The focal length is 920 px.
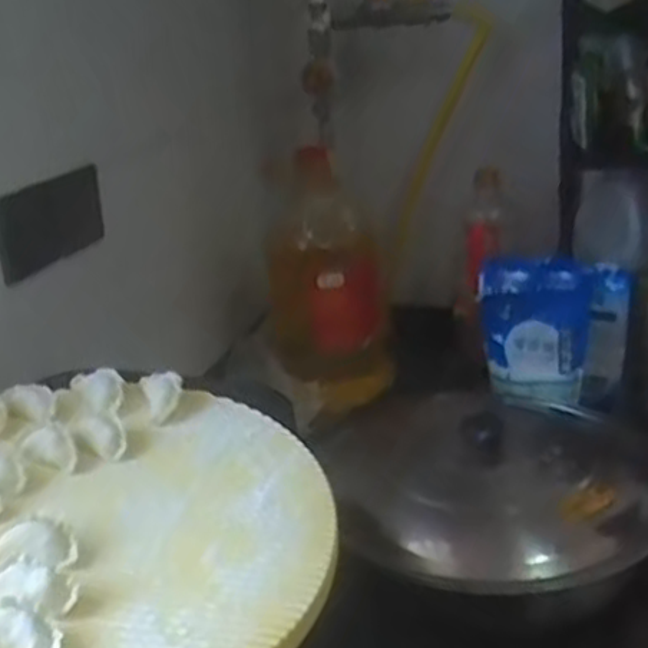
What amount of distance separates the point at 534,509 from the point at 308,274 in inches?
19.05

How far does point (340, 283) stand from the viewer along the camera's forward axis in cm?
117.2

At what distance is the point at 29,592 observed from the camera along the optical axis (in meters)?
0.553

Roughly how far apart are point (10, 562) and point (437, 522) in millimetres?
368

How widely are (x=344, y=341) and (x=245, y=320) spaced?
0.186 m

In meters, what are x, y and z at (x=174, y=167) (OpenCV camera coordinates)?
(-0.212, -0.222, 1.292)

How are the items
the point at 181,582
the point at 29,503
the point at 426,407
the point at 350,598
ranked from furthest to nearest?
the point at 426,407 > the point at 350,598 > the point at 29,503 > the point at 181,582

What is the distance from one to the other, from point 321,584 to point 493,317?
54.5 centimetres

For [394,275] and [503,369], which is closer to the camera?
[503,369]

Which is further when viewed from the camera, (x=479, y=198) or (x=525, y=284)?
(x=479, y=198)

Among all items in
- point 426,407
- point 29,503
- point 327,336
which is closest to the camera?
point 29,503

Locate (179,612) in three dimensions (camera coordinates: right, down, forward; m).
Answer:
(-0.087, 0.174, 0.563)

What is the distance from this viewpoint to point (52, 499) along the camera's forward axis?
0.667 metres

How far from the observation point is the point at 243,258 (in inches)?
51.79

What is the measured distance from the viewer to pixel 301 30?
4.362 ft

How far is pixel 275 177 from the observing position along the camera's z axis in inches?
48.88

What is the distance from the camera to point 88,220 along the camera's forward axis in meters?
0.994

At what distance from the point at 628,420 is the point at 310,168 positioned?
1.700ft

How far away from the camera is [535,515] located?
2.632 ft

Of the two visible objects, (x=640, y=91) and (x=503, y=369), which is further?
(x=640, y=91)

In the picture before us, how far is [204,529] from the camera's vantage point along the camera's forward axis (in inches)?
24.84

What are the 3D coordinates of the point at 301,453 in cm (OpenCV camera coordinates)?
(-1.7, 10.0, 71.3)

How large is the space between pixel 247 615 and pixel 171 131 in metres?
0.859
